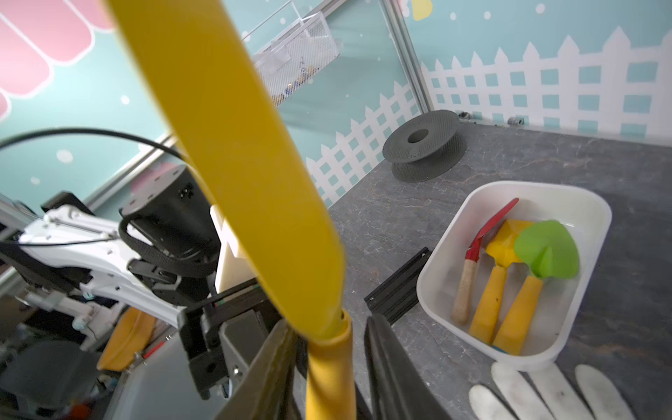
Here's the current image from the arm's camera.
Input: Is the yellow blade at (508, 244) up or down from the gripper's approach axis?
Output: For pointing at the yellow blade at (508, 244), the required vertical shift in the gripper frame is down.
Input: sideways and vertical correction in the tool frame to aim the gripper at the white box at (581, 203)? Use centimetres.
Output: The alignment correction needed for the white box at (581, 203) in gripper coordinates is 34.4 centimetres right and 5.7 centimetres down.
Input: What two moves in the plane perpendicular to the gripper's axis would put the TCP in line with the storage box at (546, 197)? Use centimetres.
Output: The sideways and vertical offset from the gripper's axis to the storage box at (546, 197) is 32.9 centimetres right and 6.7 centimetres down.
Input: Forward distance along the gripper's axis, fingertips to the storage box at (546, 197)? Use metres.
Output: Something like 0.266 metres.
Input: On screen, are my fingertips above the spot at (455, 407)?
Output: Yes.
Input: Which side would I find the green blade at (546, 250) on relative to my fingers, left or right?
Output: Easy: right.
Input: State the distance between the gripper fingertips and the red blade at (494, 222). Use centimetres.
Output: The fingertips are 37.1 centimetres from the red blade at (494, 222).
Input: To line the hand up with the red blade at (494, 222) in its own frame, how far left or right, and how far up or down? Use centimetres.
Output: The in-plane displacement from the gripper axis to the red blade at (494, 222) amounts to 25.1 centimetres right and 9.9 centimetres down.
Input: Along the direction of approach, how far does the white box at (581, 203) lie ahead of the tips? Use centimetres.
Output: Something like 23.0 centimetres.
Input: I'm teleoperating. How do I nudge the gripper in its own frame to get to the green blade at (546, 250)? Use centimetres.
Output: In the end effector's frame, the offset from the fingertips to the green blade at (546, 250) is 29.9 centimetres right, 11.4 centimetres down and 20.5 centimetres forward.
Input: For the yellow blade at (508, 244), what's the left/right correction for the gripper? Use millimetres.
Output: Close to 269 millimetres right.
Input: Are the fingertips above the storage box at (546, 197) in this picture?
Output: No.
